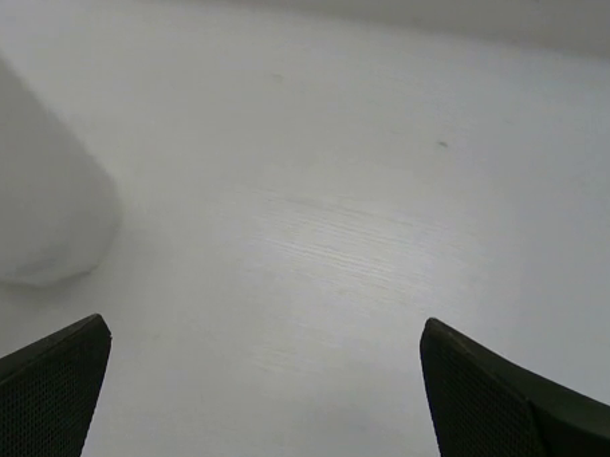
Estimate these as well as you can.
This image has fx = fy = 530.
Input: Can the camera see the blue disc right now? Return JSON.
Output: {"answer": false}
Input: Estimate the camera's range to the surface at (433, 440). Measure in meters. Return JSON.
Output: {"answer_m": 0.499}
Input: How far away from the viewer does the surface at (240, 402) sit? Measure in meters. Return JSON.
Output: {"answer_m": 0.530}
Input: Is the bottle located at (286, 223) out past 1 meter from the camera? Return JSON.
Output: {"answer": null}
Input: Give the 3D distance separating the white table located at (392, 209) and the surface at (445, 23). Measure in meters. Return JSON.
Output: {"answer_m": 0.236}
